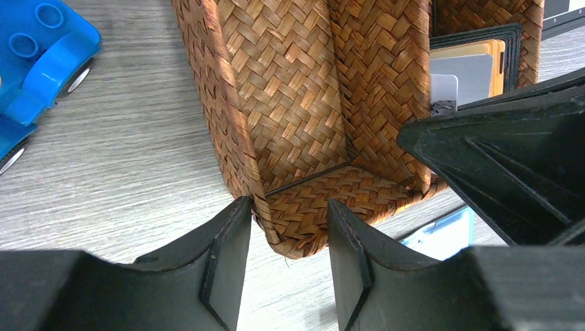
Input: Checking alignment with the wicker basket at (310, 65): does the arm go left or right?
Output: right
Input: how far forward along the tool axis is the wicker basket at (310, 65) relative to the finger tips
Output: 10 centimeters
